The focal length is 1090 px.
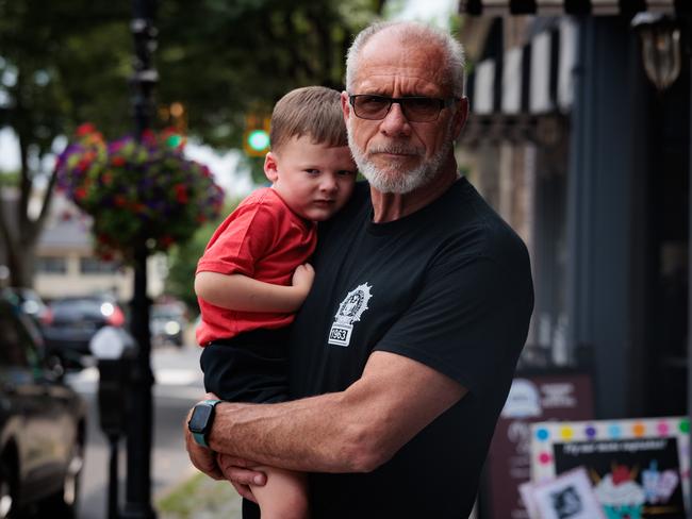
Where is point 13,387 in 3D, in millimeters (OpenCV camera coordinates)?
(-2236, 862, 7336)

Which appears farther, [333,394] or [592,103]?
[592,103]

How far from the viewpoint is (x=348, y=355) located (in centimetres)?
239

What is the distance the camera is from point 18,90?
80.8 feet

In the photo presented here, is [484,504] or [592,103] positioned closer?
[484,504]

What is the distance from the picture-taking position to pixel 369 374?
2.23 metres

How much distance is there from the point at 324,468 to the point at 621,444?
13.0ft

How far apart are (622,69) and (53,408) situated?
189 inches

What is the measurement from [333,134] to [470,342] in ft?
2.35

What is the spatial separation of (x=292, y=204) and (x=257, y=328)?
0.33 m

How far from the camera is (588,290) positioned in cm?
743

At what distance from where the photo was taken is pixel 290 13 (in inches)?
542

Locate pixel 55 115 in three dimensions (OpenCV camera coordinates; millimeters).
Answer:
(-6743, -3353, 25375)

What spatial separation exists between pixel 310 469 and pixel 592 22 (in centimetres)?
596

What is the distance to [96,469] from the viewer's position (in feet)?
36.3

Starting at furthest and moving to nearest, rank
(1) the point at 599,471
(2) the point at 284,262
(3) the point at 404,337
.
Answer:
(1) the point at 599,471 → (2) the point at 284,262 → (3) the point at 404,337

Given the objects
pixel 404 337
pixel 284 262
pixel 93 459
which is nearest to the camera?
pixel 404 337

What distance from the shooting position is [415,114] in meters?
2.37

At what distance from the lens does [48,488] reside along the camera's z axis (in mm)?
7898

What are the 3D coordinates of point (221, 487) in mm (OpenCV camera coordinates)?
(-1140, 2098, 10031)

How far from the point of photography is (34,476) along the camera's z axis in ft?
24.7

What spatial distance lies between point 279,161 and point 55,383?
6121 millimetres

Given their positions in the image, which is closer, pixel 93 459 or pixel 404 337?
pixel 404 337
